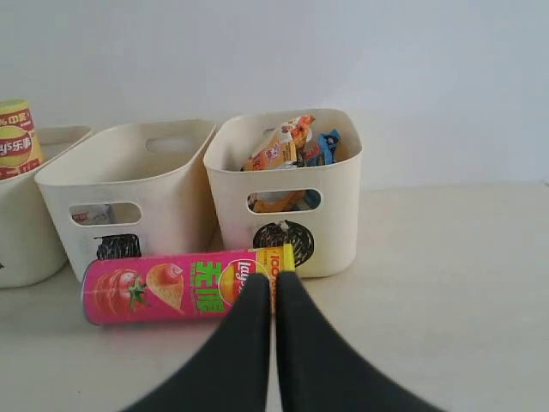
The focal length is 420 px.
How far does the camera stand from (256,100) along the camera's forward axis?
0.634 meters

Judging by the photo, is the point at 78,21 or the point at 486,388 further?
the point at 78,21

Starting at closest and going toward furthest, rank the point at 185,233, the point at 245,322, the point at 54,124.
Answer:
the point at 245,322 < the point at 185,233 < the point at 54,124

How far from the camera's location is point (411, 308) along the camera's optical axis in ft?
1.407

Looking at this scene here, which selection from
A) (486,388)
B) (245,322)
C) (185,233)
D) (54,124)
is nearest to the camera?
(245,322)

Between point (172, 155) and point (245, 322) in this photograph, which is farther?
point (172, 155)

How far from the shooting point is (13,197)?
1.547ft

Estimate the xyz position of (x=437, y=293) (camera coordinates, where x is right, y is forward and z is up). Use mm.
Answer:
(173, 447, -109)

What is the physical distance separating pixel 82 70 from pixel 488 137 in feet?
2.002

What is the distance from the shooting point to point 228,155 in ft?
1.942

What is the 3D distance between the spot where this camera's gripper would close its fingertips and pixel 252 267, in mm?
296

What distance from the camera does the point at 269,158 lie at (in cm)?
55.4

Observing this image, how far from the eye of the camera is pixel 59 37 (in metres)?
0.615

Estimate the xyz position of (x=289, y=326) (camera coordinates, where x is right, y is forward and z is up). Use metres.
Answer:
(0.003, 0.087, -0.028)

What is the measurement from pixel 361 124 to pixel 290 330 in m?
0.582

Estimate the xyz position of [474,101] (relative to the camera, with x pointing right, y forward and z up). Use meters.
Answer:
(0.290, 0.612, 0.125)

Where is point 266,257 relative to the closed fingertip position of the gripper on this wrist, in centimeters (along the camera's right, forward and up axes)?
(-0.6, 30.0, -3.7)

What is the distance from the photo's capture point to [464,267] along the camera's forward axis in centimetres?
48.3

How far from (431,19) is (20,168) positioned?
0.557m

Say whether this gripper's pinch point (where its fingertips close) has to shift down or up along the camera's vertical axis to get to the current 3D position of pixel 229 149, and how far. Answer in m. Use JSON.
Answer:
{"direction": "up", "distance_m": 0.087}

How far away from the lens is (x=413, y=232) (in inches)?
22.02

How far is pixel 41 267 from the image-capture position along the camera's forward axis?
521 mm

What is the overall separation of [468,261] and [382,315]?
0.142 meters

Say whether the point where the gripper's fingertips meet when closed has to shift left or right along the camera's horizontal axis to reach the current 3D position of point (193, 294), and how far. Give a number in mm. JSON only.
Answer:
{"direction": "left", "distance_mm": 76}

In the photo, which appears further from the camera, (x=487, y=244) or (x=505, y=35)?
(x=505, y=35)

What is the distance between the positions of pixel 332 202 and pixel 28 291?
1.255 feet

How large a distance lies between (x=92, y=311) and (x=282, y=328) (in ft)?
1.245
